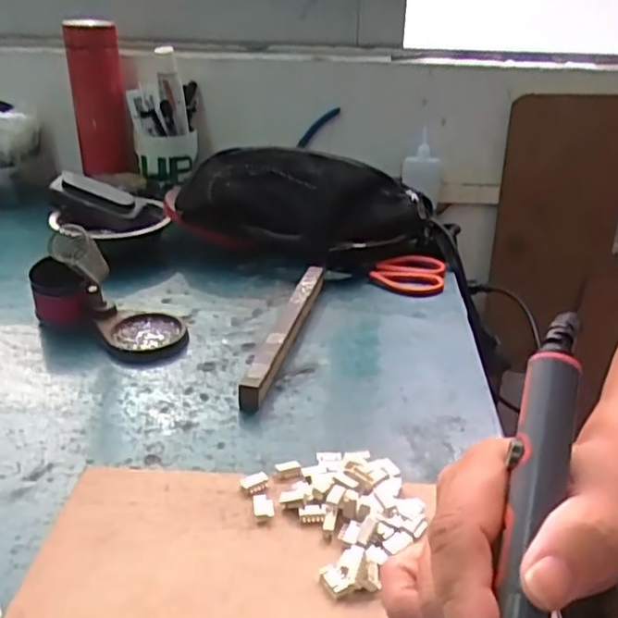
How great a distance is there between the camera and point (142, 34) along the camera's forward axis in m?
0.689

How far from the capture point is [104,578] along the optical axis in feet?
1.083

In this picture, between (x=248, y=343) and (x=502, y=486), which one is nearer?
(x=502, y=486)

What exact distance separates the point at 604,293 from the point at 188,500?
0.706 m

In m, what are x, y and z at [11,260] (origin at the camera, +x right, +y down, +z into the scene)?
(-0.298, -0.049, 0.651)

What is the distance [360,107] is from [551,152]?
0.799ft

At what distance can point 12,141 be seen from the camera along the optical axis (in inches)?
30.91

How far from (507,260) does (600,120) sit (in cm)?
20.0

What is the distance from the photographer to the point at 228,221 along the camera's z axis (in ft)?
2.109

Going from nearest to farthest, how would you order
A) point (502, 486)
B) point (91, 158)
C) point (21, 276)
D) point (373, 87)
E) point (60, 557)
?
point (502, 486)
point (60, 557)
point (21, 276)
point (373, 87)
point (91, 158)

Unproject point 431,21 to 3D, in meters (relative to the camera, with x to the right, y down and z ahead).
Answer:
(0.152, -0.357, 0.808)

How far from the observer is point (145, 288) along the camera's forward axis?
627mm

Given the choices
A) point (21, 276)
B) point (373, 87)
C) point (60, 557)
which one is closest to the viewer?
point (60, 557)

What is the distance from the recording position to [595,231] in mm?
851

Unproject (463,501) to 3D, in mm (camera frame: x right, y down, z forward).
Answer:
(52, 65, 218)

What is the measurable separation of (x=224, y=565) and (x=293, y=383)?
17.7 cm

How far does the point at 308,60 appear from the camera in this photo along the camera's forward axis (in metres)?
0.690

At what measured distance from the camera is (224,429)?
0.449 m

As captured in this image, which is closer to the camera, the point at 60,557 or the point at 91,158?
the point at 60,557

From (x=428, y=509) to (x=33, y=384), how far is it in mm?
307

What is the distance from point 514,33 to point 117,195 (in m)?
0.583

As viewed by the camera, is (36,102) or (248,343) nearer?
(248,343)

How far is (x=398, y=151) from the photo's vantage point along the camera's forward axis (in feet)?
2.928
